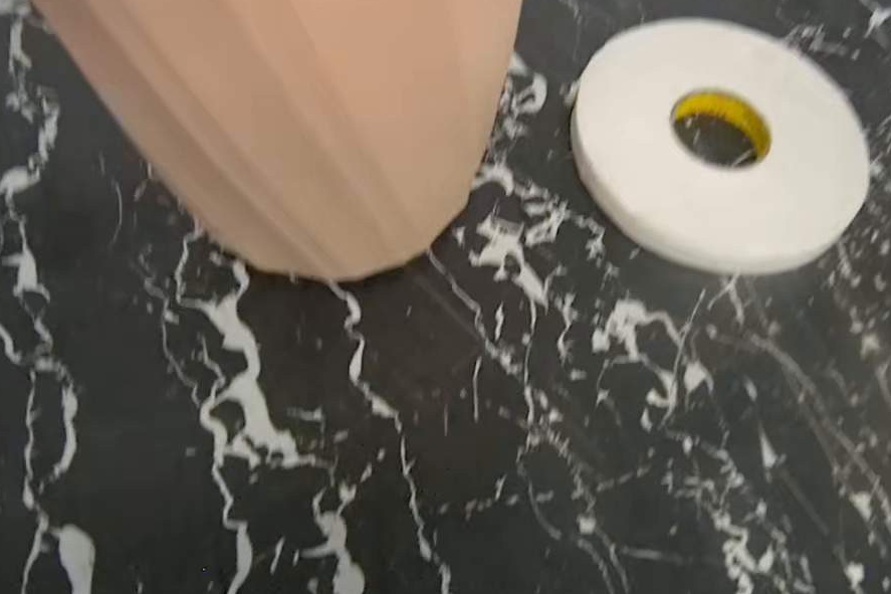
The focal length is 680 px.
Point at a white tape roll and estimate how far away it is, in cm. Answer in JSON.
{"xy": [724, 219], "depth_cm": 25.0}
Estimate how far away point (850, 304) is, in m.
0.249
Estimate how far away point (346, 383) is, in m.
0.219
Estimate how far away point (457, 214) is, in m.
0.253
